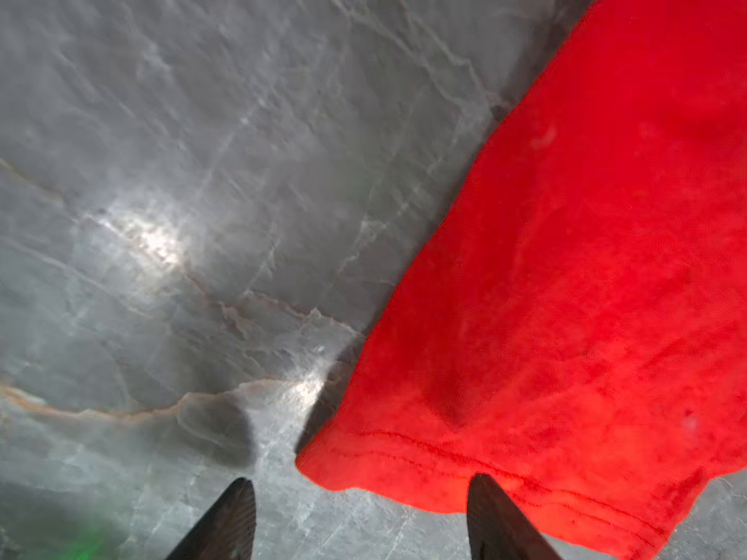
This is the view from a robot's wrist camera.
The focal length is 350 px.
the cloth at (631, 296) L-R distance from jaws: 8 cm right
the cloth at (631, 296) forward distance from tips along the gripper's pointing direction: 3 cm
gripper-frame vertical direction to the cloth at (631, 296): up
